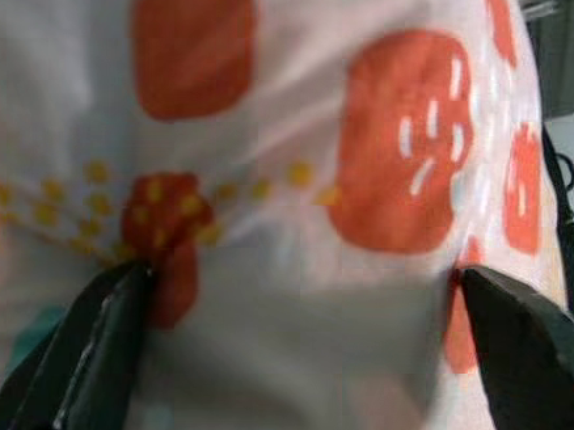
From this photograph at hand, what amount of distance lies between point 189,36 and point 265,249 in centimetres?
3.9

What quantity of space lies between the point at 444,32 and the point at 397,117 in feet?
0.071

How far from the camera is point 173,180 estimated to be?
95mm

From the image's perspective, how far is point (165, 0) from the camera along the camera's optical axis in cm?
8.8

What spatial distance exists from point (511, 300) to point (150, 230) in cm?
6.5

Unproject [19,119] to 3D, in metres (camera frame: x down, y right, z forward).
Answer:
(-0.016, -0.046, 0.090)

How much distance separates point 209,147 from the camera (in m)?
0.093

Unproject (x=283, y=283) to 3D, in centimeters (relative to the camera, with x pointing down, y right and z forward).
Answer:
(1.2, -0.1, 9.4)

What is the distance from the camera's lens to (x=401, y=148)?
10.0cm

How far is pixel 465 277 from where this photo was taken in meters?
0.111

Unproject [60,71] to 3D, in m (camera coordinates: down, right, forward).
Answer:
(-0.025, -0.039, 0.090)

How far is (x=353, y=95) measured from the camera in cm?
9.5

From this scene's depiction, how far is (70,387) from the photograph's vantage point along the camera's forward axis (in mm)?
71

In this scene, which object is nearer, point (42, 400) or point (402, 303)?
point (42, 400)

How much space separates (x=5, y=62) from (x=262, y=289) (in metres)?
0.058

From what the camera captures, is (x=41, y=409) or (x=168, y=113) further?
(x=168, y=113)

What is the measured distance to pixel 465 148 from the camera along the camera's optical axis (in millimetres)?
110

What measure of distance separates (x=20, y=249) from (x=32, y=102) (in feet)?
0.086

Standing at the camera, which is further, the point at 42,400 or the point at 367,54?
the point at 367,54

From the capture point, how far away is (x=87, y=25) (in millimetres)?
90

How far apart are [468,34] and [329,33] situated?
3.3cm
